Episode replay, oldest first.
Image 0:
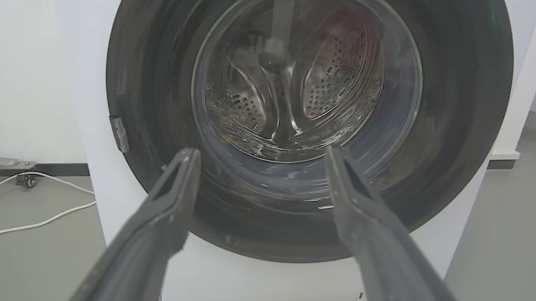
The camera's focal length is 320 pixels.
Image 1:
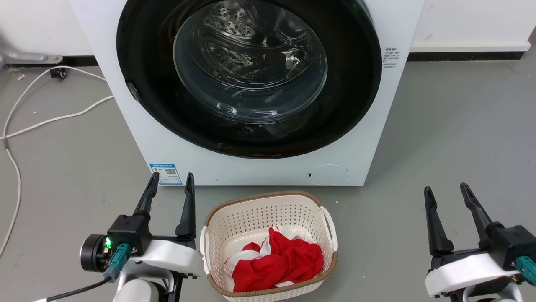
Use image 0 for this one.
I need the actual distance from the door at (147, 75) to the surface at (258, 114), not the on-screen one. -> Approximately 0.174 meters.
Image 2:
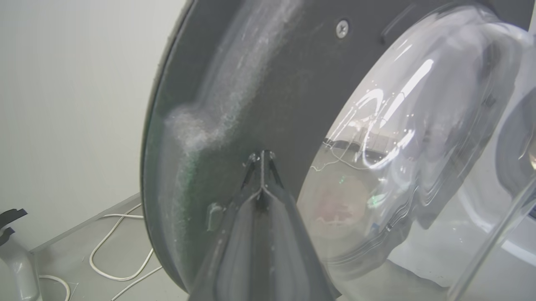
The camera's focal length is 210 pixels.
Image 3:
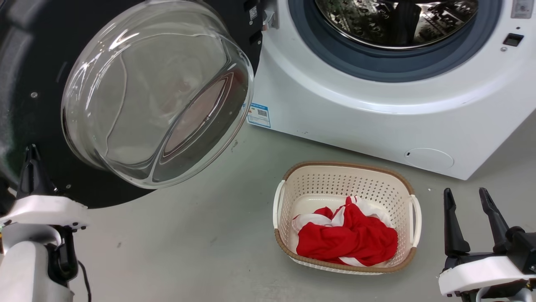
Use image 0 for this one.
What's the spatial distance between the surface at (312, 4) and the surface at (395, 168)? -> Just about 0.254 meters.
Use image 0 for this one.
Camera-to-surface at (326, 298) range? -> Somewhere near 0.626 meters.
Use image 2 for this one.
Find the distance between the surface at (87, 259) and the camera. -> 0.649 meters from the camera.
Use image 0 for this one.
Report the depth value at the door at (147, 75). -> Its depth is about 0.385 meters.
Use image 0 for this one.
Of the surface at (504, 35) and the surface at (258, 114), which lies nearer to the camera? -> Should be the surface at (504, 35).
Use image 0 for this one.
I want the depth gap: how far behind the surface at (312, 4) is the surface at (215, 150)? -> 0.082 meters farther.
